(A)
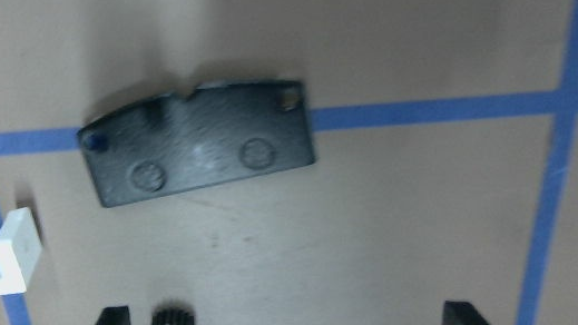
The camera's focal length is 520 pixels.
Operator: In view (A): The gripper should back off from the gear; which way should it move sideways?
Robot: right
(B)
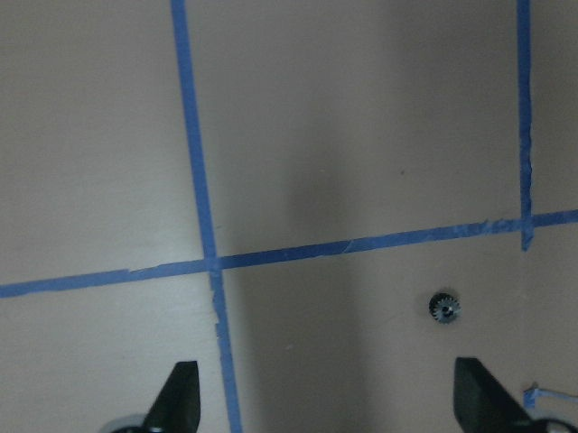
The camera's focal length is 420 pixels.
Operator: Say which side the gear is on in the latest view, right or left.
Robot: right
